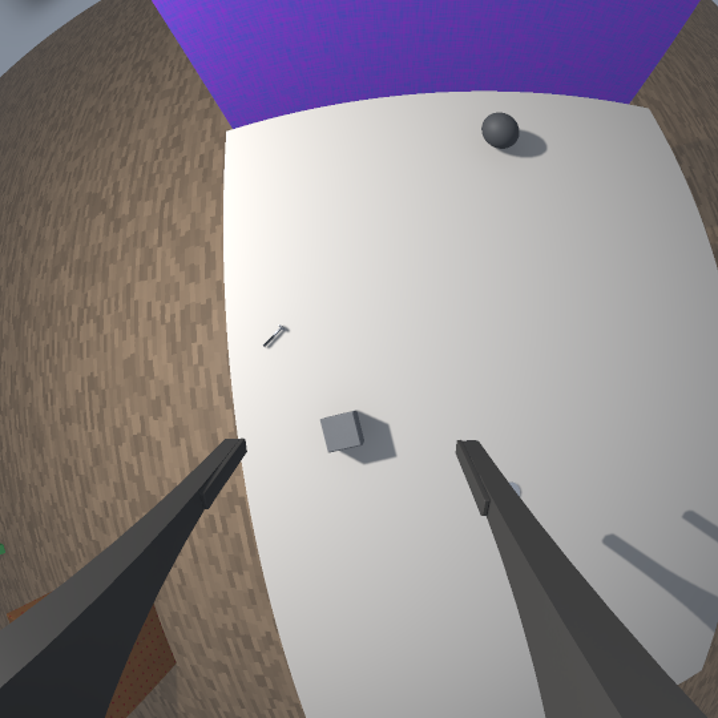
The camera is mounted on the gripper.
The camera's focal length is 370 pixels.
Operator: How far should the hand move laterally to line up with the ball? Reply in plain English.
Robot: 5.6 in to the right.
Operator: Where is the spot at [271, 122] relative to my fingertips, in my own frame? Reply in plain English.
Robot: 4.6 in to the left, 10.2 in up and 12.1 in forward.
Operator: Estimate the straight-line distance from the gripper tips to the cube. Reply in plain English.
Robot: Roughly 6.9 in.
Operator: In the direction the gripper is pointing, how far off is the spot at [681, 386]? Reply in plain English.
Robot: Roughly 7.1 in.
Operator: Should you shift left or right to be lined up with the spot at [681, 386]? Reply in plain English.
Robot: Right, as far as I can tell.
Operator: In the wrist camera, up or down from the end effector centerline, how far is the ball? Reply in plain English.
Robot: Offset is 8.8 in up.
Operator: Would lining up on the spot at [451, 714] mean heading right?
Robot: Yes
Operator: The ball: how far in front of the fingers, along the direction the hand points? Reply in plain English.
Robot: Something like 9.5 in.
